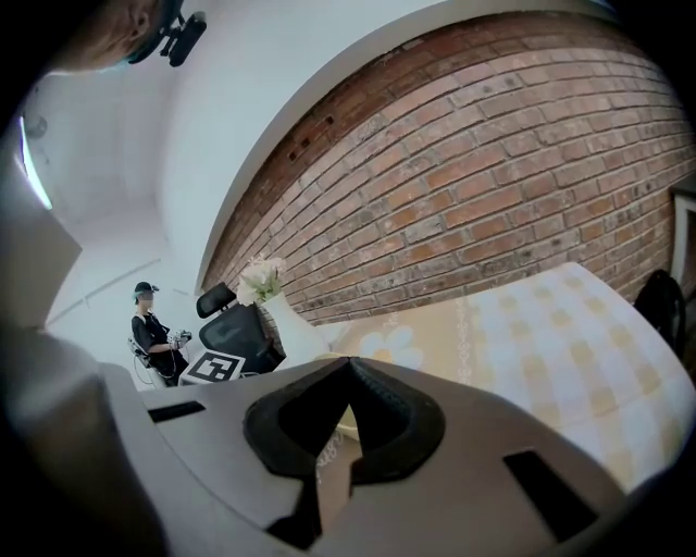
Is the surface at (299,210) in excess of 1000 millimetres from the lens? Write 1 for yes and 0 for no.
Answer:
0
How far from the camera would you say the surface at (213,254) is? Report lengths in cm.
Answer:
116.3 centimetres
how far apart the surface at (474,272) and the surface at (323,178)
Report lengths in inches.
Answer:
23.4 inches
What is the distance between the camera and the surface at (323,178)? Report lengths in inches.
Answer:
21.1 inches
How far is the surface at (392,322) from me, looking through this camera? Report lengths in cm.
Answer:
41.3 centimetres
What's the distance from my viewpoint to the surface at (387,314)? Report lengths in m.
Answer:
0.460 metres
